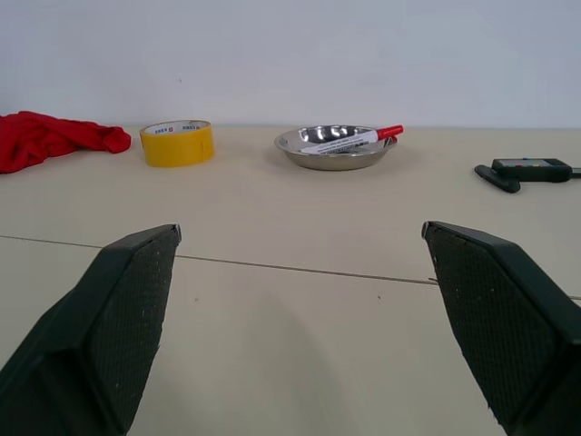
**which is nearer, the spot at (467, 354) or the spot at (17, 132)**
The spot at (467, 354)

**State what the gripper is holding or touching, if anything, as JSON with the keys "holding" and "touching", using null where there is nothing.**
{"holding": null, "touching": null}

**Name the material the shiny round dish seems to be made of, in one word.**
Metal

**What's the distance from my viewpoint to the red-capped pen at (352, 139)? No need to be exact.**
46 centimetres

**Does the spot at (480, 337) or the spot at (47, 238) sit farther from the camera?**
The spot at (47, 238)

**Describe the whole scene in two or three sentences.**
A pale beige tabletop stands against a plain, light-coloured wall, with two dark gripper fingers reaching in from the lower corners. Along the back of the table are a crumpled red cloth, a roll of yellow tape, a shiny round dish with a red-capped marker resting on it, and a dark handheld-looking object. The middle of the table is mostly empty, apart from a thin dark line running across it.

